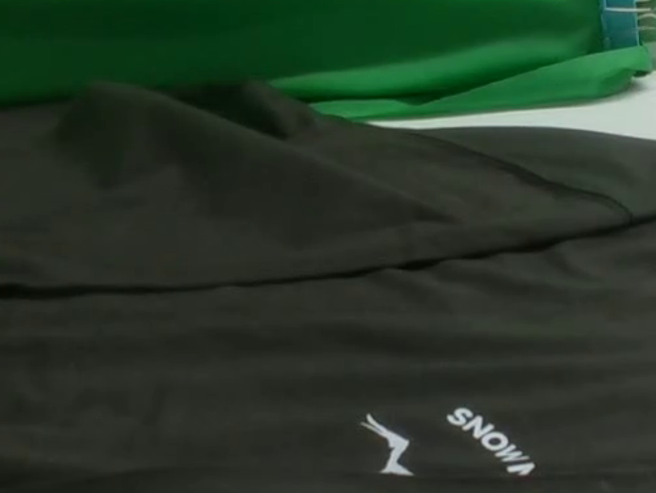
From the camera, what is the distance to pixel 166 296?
0.496 meters

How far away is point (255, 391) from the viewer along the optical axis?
438 millimetres

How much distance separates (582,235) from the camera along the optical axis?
1.678 ft

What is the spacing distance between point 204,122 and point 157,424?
0.679 feet

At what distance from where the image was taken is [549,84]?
0.622 m

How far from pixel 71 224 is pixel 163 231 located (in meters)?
0.042

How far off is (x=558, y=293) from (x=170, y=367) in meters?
0.154

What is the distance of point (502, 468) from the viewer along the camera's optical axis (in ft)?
1.265

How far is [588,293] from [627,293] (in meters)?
0.016

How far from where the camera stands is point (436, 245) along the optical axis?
0.509m

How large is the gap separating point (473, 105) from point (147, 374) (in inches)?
10.36

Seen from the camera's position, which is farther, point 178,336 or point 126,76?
point 126,76

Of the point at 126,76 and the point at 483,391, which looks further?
the point at 126,76

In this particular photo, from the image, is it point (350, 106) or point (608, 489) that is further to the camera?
point (350, 106)

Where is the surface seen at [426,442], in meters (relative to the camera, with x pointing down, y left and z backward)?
(0.067, -0.033, -0.403)

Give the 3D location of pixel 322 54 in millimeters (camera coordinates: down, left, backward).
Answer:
(-103, 2, -655)

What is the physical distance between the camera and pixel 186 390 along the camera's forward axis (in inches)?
17.40

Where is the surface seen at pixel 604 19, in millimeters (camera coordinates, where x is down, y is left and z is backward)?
(-124, -149, -638)

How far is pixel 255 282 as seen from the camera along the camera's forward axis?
50.3 cm

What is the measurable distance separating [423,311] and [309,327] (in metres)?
0.046

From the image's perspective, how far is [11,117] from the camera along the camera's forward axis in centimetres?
65.8
